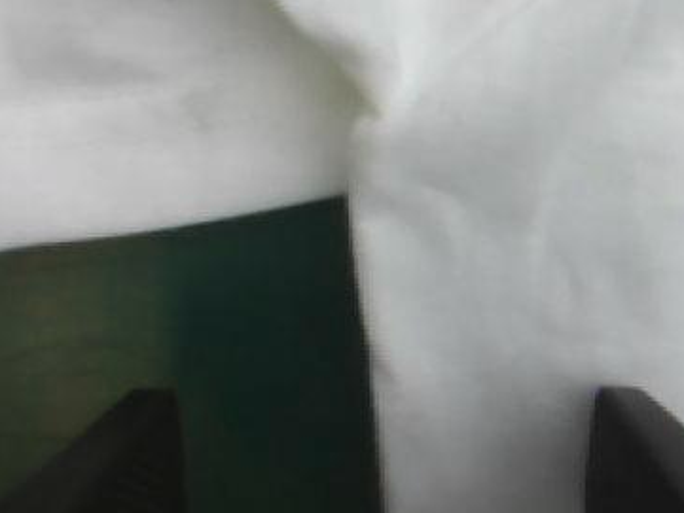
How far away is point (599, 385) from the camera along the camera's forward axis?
11.9 centimetres

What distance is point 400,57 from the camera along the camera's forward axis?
0.388ft

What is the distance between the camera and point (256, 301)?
130mm

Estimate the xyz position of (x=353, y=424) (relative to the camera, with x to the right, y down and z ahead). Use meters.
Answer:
(0.002, 0.023, 0.131)

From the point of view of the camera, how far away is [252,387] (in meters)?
0.132

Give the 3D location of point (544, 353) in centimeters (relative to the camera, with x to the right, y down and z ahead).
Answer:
(2.6, 1.2, 11.9)

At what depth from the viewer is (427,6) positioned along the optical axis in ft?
0.387

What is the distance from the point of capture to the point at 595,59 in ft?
0.379

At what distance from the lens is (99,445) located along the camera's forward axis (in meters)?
0.101

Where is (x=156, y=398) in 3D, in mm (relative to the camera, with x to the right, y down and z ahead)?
(-22, 17, 114)

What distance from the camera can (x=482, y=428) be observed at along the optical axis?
0.400 ft

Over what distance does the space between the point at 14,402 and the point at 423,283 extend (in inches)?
2.39

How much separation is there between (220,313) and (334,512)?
1.26 inches

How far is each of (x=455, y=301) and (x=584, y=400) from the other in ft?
0.068

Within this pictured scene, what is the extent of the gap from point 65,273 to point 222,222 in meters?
0.023

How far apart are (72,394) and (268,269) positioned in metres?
0.033

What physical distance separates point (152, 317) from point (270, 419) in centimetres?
2.2

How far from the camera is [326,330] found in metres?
0.129
